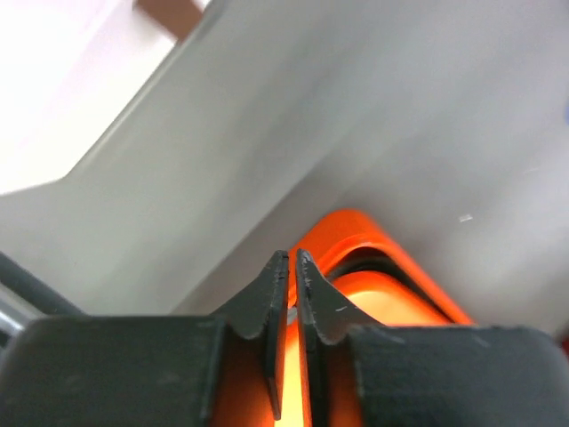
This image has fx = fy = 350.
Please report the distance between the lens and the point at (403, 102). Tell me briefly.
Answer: Roughly 207 millimeters.
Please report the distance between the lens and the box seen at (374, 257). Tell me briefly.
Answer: Roughly 180 millimeters.
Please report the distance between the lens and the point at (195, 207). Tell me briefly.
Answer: Roughly 220 millimeters.
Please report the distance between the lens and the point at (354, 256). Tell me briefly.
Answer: Roughly 178 millimeters.
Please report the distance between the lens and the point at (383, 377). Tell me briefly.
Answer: Roughly 31 millimeters.
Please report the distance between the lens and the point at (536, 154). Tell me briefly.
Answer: Roughly 218 millimeters.
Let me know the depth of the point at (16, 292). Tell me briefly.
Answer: The depth is 250 millimeters.
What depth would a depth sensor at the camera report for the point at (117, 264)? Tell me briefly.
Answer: I'd estimate 229 millimeters.
